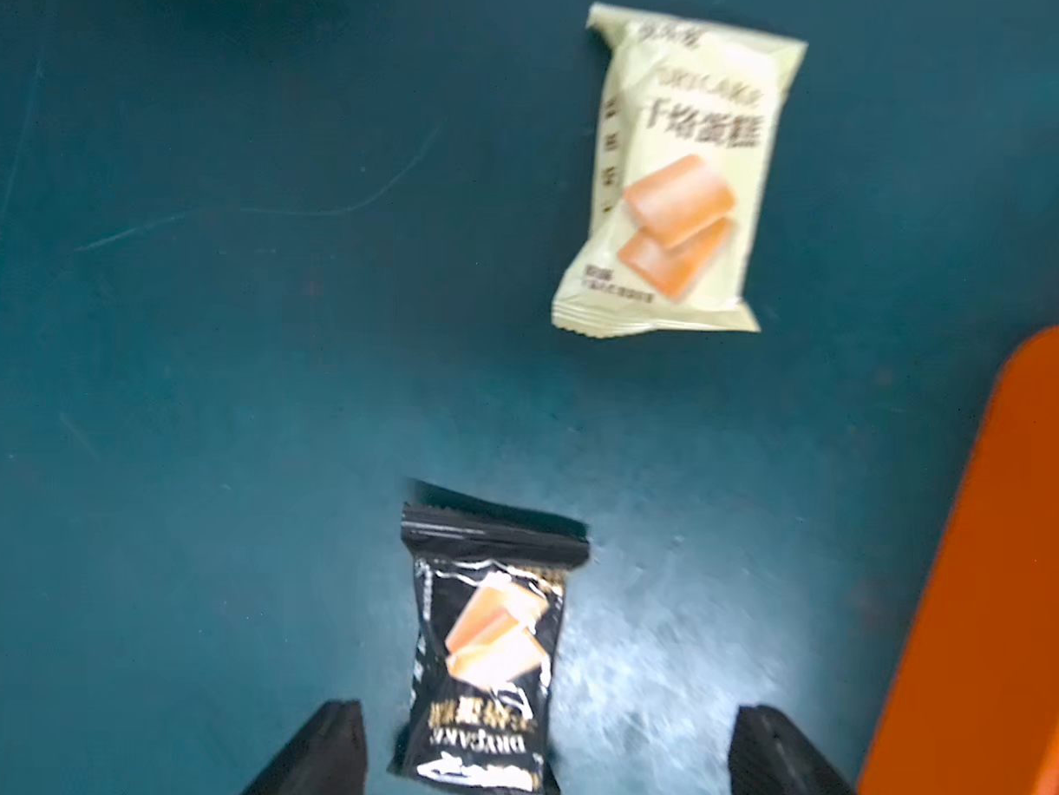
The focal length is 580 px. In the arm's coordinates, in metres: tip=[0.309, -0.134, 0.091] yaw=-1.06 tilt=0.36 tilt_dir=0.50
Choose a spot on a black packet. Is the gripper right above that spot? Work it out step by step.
Black packet: at (488, 655)
Spot straight below the gripper: (552, 585)
Offset right in the picture ≈ -0.018 m
Offset up in the picture ≈ -0.018 m
Picture right, in the arm's axes = (cos(yaw), sin(yaw)) = (cos(-1.06), sin(-1.06)) = (0.489, -0.872)
Picture up, in the arm's axes = (-sin(yaw), cos(yaw)) = (0.872, 0.489)
Move = offset right * picture right + offset up * picture up = -0.018 * (0.489, -0.872) + (-0.018) * (0.872, 0.489) = (-0.024, 0.007) m
Target = tip + move = (0.309, -0.134) + (-0.024, 0.007) = (0.285, -0.127) m
Length of the move = sqrt((-0.024)^2 + 0.007^2) = 0.025 m
Lined up (within 0.02 m)? 0.025 >= 0.02, so no
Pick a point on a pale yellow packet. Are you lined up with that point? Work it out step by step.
Pale yellow packet: at (674, 175)
Spot straight below the gripper: (552, 585)
Offset right in the picture ≈ 0.030 m
Offset up in the picture ≈ 0.099 m
Picture right, in the arm's axes = (cos(yaw), sin(yaw)) = (cos(-1.06), sin(-1.06)) = (0.489, -0.872)
Picture up, in the arm's axes = (-sin(yaw), cos(yaw)) = (0.872, 0.489)
Move = offset right * picture right + offset up * picture up = 0.030 * (0.489, -0.872) + 0.099 * (0.872, 0.489) = (0.101, 0.022) m
Target = tip + move = (0.309, -0.134) + (0.101, 0.022) = (0.410, -0.112) m
Length of the move = sqrt(0.101^2 + 0.022^2) = 0.103 m
Lined up (within 0.02 m)? 0.103 >= 0.02, so no
